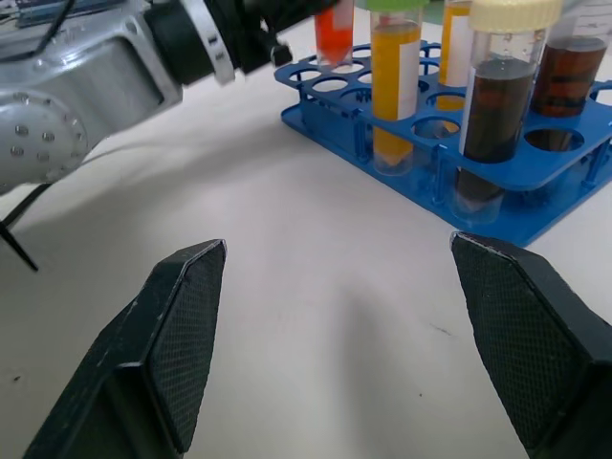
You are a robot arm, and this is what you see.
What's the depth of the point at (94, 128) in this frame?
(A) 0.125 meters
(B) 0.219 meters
(B) 0.219 meters
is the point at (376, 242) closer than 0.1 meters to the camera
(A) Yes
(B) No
(B) No
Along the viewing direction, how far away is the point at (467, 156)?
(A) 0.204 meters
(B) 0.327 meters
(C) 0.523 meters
(A) 0.204 meters
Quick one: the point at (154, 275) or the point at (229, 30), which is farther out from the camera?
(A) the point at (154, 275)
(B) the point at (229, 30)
(B) the point at (229, 30)
